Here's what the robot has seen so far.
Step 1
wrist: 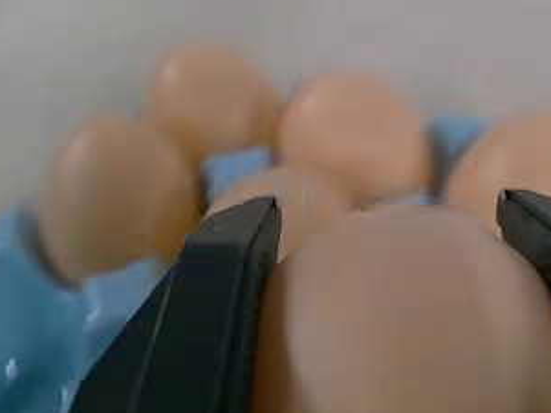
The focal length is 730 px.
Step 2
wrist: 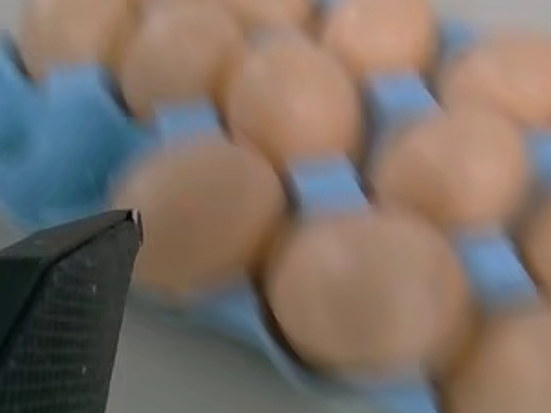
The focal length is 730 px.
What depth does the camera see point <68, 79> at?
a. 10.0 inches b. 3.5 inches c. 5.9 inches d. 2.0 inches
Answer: a
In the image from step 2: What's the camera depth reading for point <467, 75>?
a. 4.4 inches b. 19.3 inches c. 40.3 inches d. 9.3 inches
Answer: d
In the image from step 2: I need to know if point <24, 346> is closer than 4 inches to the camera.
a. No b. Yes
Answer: b
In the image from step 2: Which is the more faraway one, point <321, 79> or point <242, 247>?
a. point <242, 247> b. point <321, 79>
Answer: b
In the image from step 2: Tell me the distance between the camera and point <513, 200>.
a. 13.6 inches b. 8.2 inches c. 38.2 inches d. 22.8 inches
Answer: b
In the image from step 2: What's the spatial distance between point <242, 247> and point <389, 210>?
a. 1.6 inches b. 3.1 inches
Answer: a
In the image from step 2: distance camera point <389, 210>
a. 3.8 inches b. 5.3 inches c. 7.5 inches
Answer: c
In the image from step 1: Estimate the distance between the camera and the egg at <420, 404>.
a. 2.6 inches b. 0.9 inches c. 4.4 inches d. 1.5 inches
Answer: a
